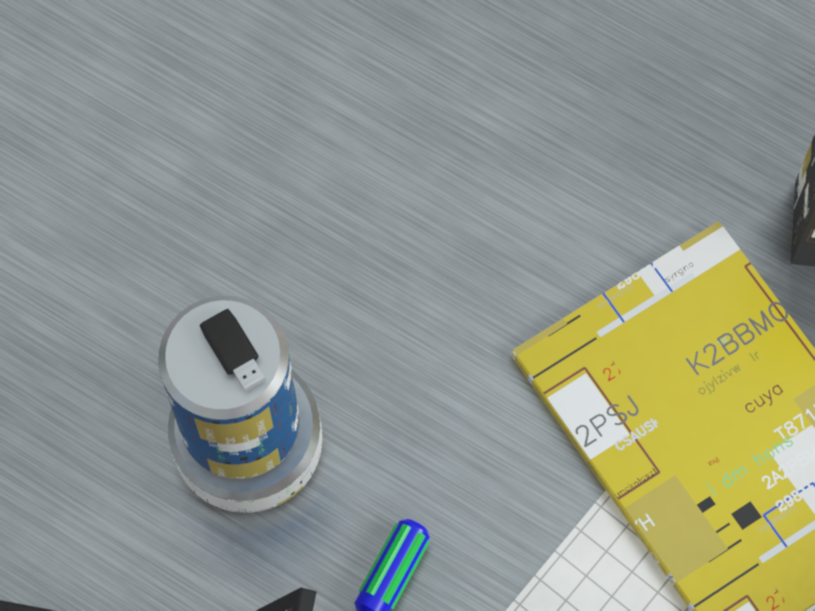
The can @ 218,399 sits 45.1 inches from the camera.
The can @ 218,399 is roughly 2.5 inches across.
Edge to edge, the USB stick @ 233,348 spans 0.7 inches.
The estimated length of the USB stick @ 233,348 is 1.7 inches.
